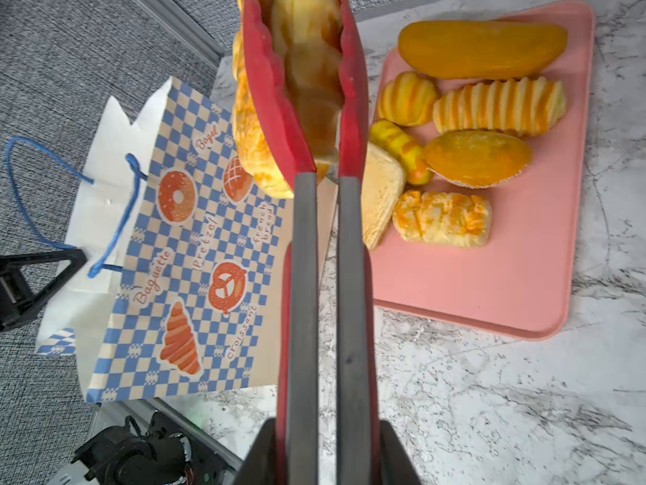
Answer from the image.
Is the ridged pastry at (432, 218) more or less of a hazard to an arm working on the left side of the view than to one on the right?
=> less
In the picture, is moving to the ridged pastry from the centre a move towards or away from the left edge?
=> away from
